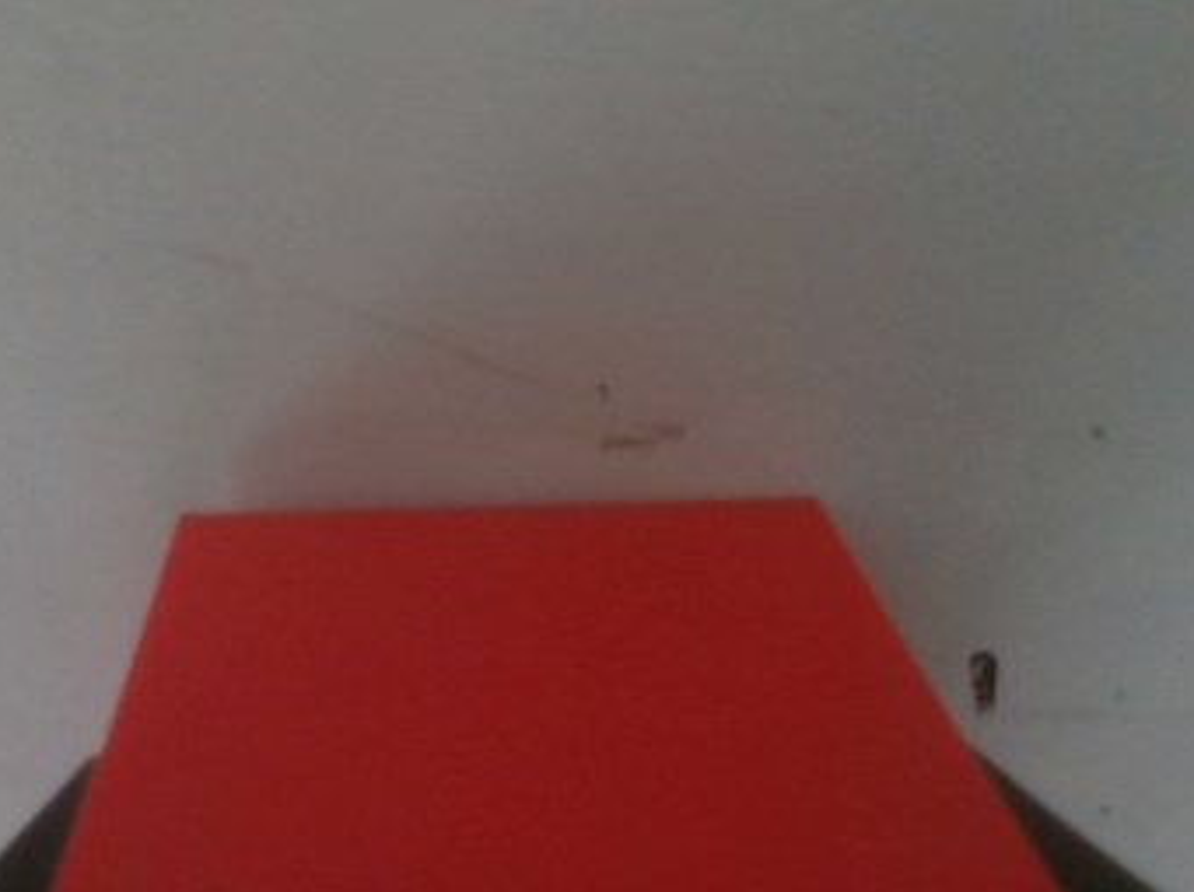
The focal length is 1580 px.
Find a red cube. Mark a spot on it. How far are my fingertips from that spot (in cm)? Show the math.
Where the fingertips would meet: pixel (535, 871), depth ~ 11.9 cm
Red cube: pixel (547, 823), depth ~ 8.6 cm
Forward = object depth - fingertip depth = 8.6 - 11.9 = -3.3 cm
Right of the fingertips ~ 0.0 cm
Down from the fingertips ~ -1.1 cm
Distance = sqrt(forward**2 + right**2 + down**2) = sqrt((-3.3)**2 + 0.0**2 + (-1.1)**2) = 3.5 cm
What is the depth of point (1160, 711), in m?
0.130
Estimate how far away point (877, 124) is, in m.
0.113
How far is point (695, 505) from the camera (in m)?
0.123
